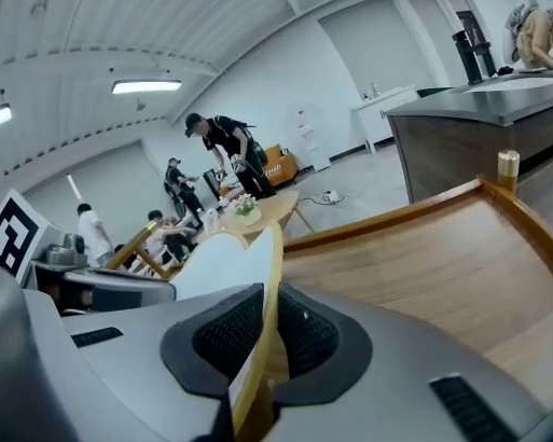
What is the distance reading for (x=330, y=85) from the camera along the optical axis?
2.188 metres

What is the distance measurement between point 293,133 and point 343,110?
1001mm

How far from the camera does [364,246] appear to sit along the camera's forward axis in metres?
0.170

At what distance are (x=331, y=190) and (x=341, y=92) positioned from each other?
1860 millimetres

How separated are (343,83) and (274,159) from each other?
186.0cm

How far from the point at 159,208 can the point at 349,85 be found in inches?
178.57

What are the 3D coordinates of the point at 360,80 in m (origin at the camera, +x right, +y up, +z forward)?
(1.477, 2.367, 2.042)

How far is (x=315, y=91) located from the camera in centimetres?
230.8

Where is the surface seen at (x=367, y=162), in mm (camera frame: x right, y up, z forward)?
(1303, 819, 2084)

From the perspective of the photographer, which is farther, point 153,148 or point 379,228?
point 153,148

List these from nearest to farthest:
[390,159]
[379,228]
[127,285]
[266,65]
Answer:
[127,285]
[379,228]
[390,159]
[266,65]

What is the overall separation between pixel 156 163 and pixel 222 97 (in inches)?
82.11

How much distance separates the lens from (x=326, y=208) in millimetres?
1657

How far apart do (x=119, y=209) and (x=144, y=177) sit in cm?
93.6

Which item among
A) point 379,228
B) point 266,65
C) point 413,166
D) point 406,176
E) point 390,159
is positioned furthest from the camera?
point 266,65

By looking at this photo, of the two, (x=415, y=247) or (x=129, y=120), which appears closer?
(x=415, y=247)

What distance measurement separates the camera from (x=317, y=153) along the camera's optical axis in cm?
270.2

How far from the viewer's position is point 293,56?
79.96 inches

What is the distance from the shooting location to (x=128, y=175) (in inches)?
104.97

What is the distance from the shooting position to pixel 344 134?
2598mm

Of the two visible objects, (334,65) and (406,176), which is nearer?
(406,176)

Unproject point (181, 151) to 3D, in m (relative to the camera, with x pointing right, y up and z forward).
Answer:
(-2.435, 1.756, 3.579)

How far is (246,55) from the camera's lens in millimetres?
2170
